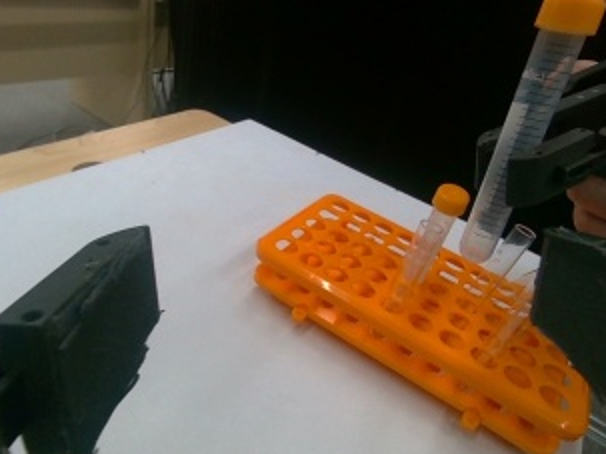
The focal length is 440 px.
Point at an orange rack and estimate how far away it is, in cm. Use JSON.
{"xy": [331, 255], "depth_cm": 33.7}
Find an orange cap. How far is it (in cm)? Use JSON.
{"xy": [573, 21], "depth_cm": 15.8}
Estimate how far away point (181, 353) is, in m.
0.29
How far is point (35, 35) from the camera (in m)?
1.40
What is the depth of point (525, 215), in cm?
100.3
